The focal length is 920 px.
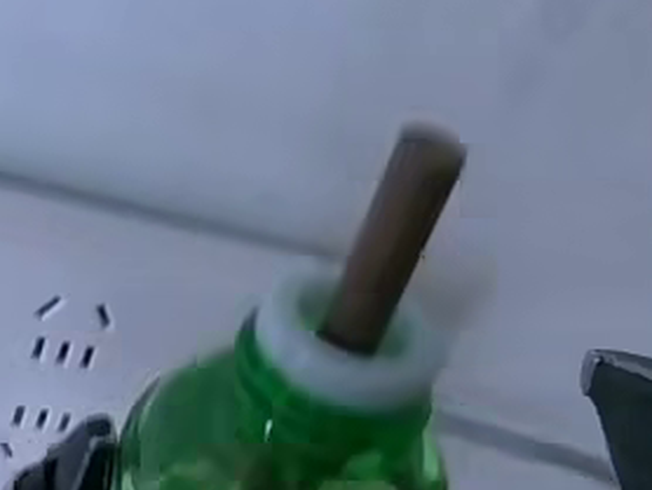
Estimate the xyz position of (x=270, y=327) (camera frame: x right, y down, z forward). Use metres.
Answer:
(-0.006, 0.009, 0.097)

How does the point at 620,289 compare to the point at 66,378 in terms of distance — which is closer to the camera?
the point at 66,378

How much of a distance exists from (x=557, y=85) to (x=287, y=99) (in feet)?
0.215

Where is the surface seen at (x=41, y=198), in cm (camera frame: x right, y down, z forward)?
(-6.8, -1.1, 21.5)

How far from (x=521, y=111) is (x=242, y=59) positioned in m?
0.071

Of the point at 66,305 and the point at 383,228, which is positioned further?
the point at 66,305

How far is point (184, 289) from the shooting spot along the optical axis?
221 mm

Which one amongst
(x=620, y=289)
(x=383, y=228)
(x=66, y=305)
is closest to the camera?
(x=383, y=228)

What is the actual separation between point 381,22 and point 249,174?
50mm

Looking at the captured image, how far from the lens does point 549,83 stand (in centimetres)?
23.2

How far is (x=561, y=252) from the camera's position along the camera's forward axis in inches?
10.58

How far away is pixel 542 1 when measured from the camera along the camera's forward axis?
21.8 cm

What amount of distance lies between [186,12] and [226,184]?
4.8cm

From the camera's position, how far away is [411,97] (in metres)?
0.228

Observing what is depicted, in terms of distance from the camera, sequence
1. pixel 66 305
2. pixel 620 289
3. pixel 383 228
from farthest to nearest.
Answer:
pixel 620 289, pixel 66 305, pixel 383 228

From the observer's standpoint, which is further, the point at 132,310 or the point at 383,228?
the point at 132,310

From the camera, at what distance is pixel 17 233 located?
0.208 m

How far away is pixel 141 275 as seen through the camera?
0.217m

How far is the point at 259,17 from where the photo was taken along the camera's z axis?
0.680 feet

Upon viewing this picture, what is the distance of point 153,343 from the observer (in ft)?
0.746

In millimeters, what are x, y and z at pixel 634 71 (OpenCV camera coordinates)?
(74, -41, 234)

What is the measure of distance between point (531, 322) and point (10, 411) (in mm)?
155

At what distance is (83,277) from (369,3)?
0.299 feet
